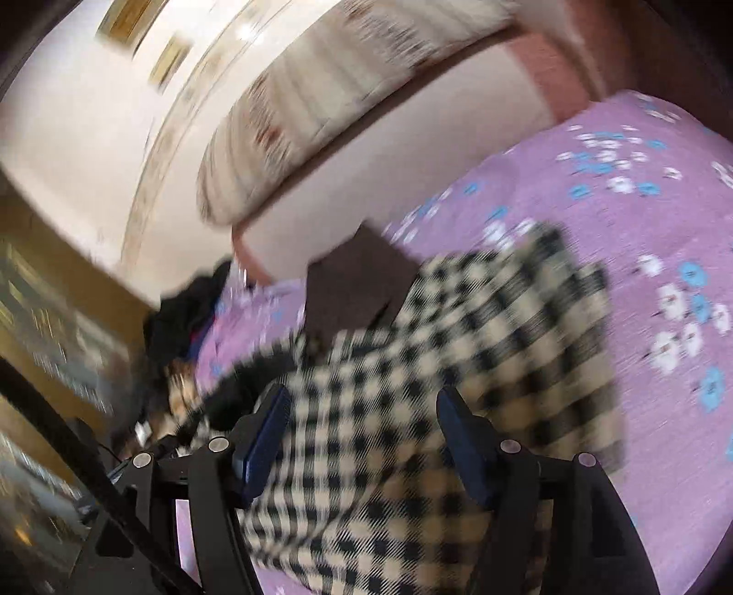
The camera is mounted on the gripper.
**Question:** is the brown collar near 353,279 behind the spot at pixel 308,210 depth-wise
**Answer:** No

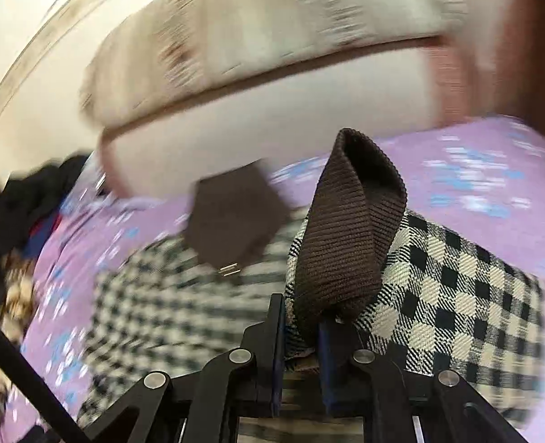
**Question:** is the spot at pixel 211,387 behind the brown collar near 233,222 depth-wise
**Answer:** No

